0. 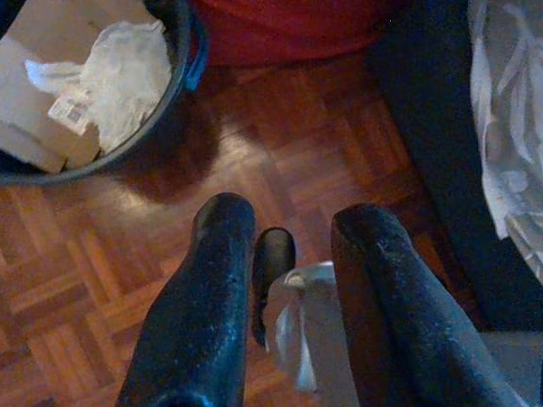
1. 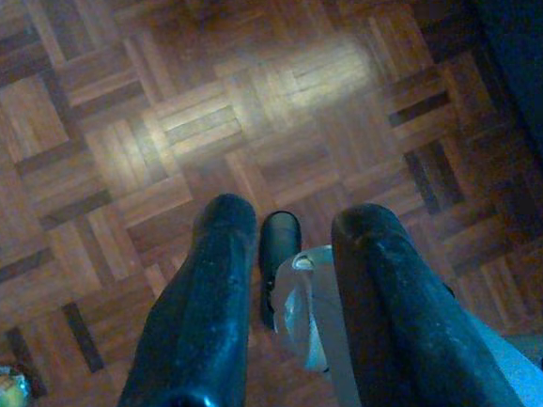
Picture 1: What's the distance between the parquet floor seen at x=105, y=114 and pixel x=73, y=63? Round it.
~4 in
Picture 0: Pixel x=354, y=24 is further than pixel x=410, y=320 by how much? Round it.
My estimate is 20 in.
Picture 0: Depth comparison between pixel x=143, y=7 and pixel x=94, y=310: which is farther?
I think pixel x=94, y=310.
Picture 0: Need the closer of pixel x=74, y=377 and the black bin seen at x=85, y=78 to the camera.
The black bin seen at x=85, y=78, I think.
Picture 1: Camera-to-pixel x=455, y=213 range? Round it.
Around 28 in.
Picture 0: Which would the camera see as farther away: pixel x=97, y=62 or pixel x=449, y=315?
Looks like pixel x=97, y=62.
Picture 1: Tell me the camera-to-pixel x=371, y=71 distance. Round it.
It's 27 in away.
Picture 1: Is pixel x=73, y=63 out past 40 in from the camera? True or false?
false
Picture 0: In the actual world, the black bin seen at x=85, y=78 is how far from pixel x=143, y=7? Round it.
Straight line: 5 in.
